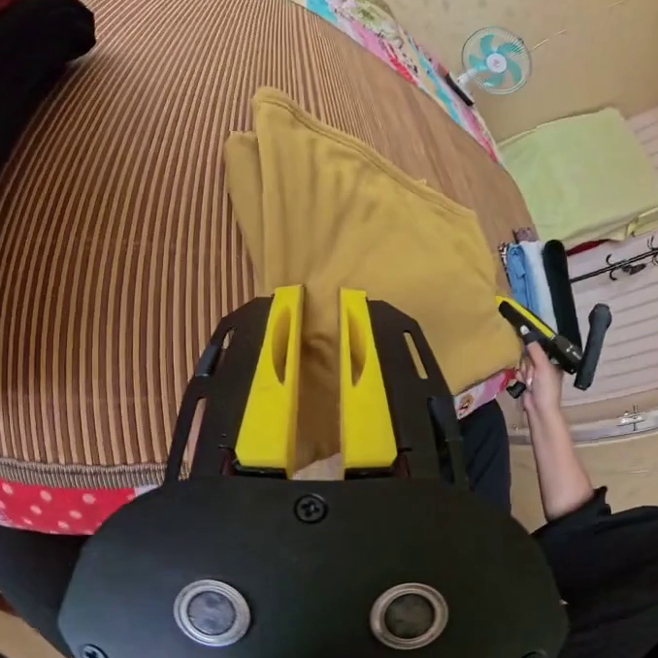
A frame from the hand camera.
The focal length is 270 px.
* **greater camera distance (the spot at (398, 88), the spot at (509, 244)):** The spot at (509, 244)
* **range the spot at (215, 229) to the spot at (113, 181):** 97 millimetres
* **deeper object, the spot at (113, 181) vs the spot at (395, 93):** The spot at (395, 93)
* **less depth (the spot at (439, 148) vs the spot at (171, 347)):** The spot at (171, 347)
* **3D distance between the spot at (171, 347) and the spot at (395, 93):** 767 millimetres
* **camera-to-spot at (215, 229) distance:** 202 millimetres
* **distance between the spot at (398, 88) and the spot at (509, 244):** 590 millimetres
